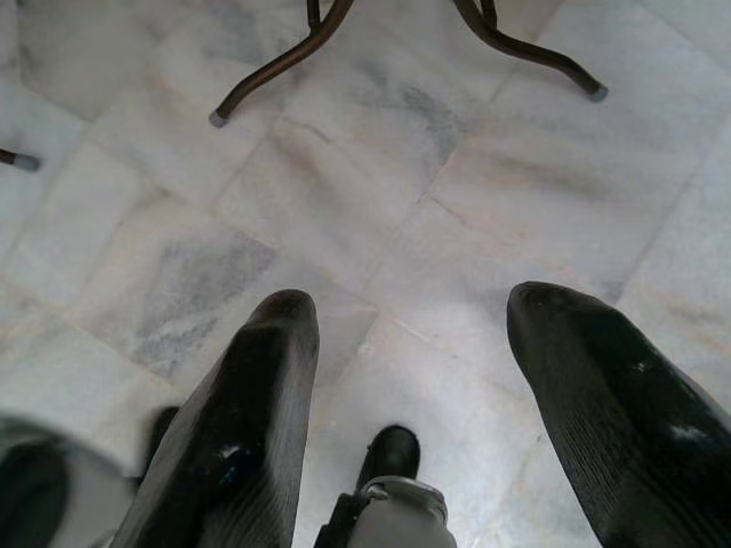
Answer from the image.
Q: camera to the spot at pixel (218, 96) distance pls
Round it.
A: The depth is 80 centimeters.
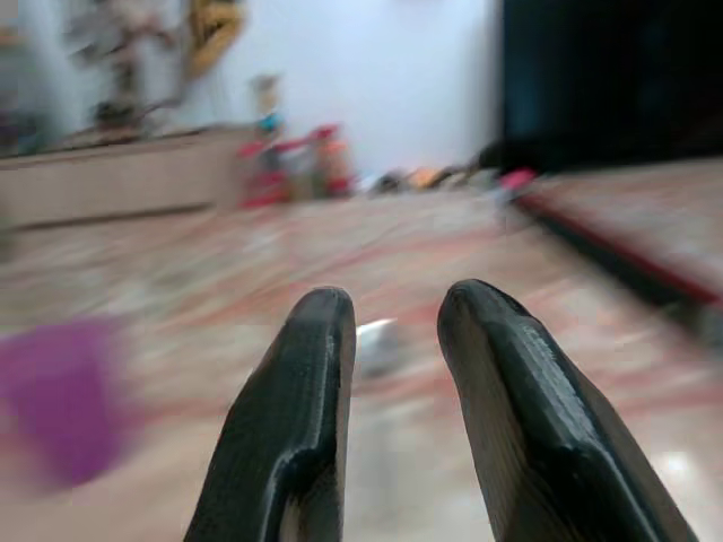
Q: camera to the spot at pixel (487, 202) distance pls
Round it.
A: The depth is 87 centimeters.
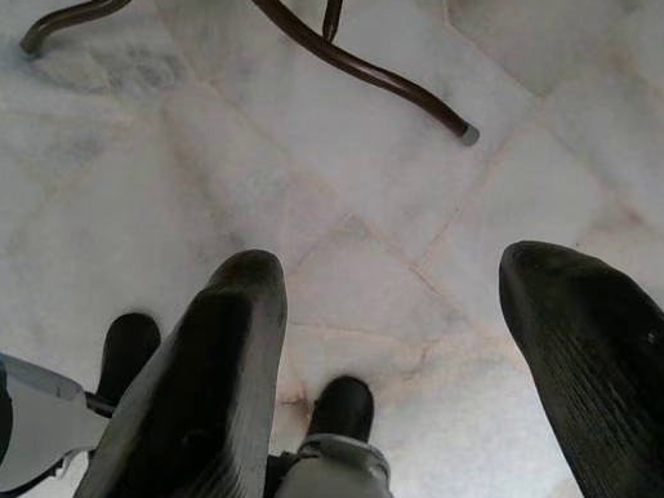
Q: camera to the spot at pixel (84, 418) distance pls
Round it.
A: The depth is 42 centimeters.
